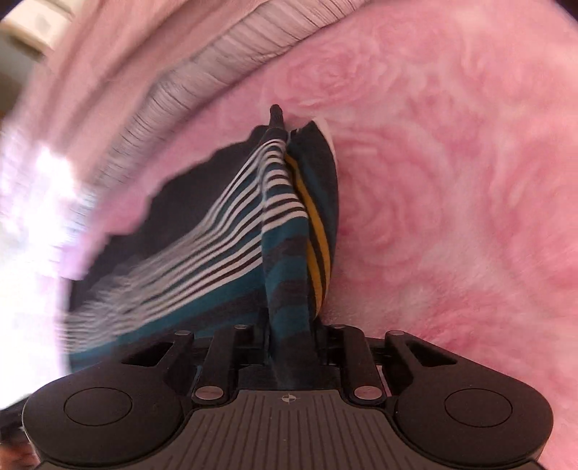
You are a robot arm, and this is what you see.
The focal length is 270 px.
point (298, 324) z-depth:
0.09 meters
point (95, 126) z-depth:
0.24 meters
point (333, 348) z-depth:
0.09 meters
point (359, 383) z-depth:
0.06 meters
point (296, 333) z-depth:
0.09 meters
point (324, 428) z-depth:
0.05 meters
